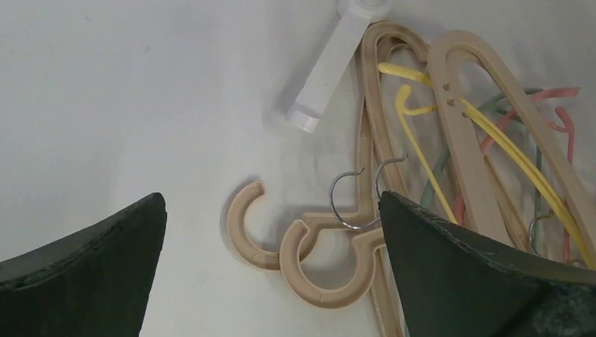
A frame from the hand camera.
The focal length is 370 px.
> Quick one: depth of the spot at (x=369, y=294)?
31.4cm.
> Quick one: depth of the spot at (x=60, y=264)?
7.7cm.
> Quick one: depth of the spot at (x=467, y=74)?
42.1cm.
